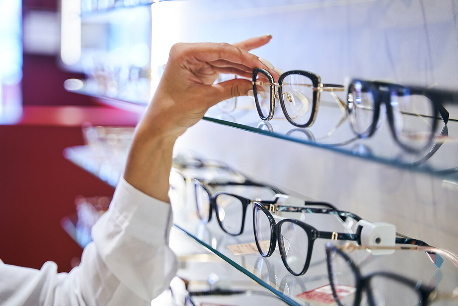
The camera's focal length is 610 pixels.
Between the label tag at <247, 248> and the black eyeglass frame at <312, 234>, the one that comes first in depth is the black eyeglass frame.
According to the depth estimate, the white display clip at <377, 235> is 19.3in from the camera.
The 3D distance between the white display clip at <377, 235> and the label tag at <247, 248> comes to 5.4in.
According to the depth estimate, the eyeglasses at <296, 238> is 19.8in from the camera.
